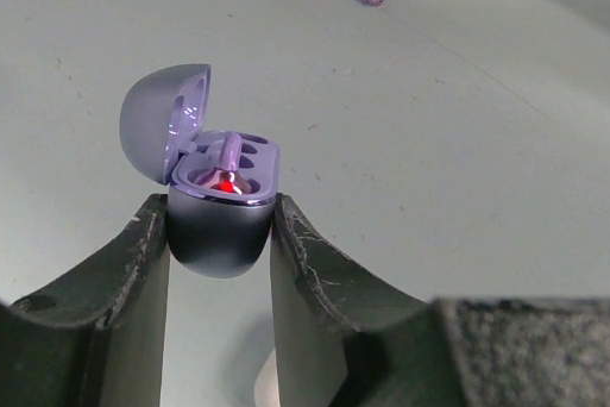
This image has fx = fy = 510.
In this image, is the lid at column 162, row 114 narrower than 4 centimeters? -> Yes
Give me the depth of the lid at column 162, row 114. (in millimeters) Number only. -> 126
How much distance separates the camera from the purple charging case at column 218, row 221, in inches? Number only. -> 4.7
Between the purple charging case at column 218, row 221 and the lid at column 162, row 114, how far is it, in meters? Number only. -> 0.030
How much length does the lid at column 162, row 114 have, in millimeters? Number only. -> 31
